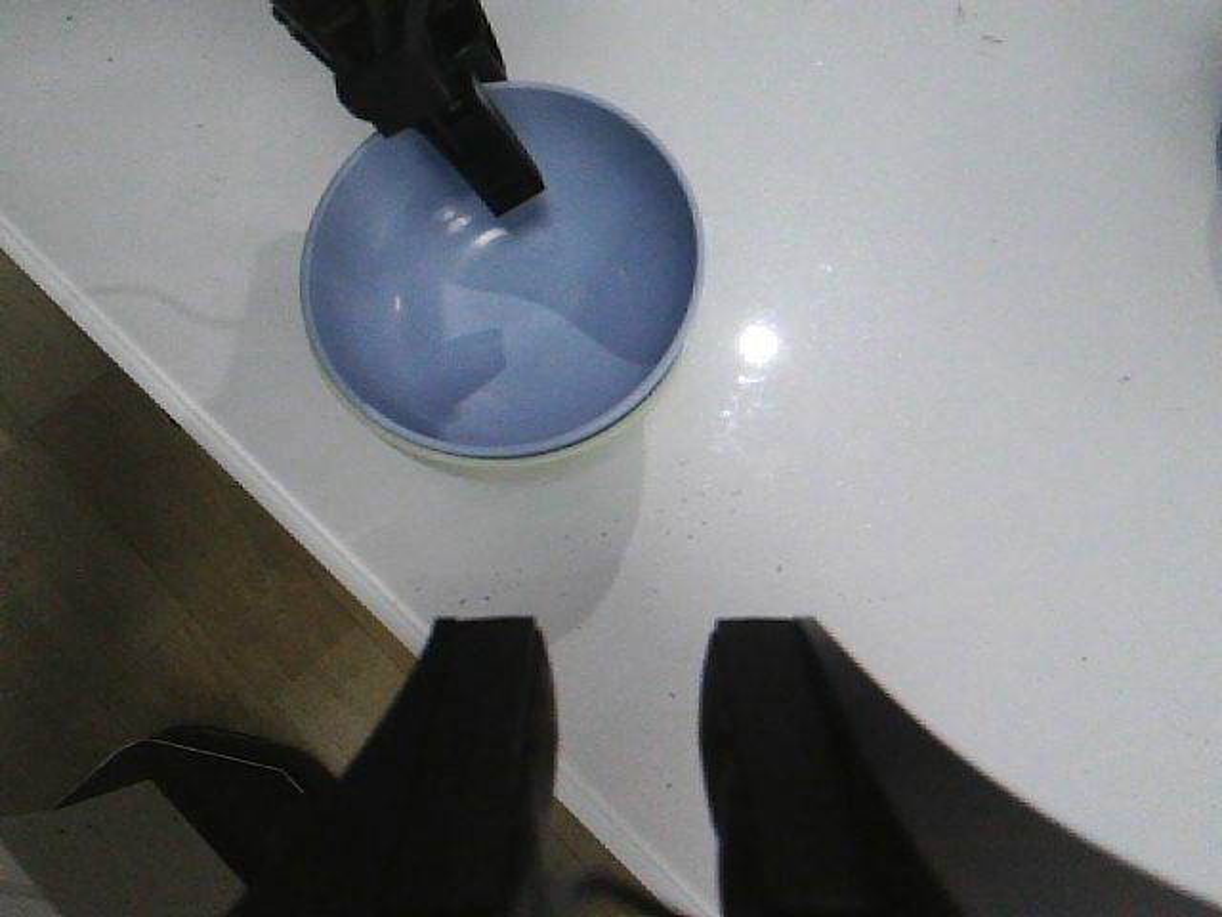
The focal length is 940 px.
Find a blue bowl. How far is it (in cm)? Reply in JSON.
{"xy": [485, 335], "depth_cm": 37.3}
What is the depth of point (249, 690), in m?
1.129
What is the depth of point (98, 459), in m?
1.249
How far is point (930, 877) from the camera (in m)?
0.066
